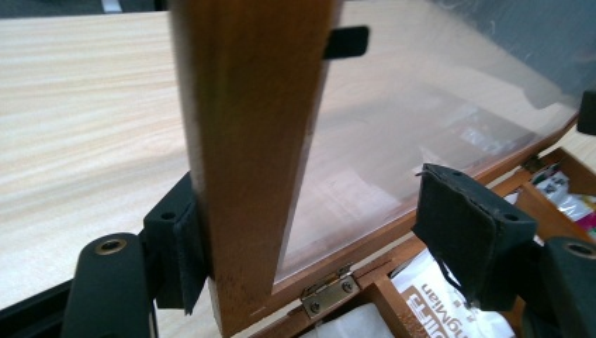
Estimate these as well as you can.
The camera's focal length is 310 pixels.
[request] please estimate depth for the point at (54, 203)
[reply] About 16.8 cm from the camera.
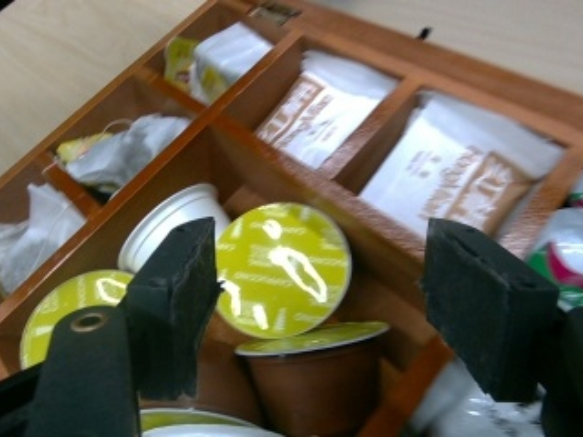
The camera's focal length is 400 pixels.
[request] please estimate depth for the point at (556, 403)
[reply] About 6.2 cm from the camera.
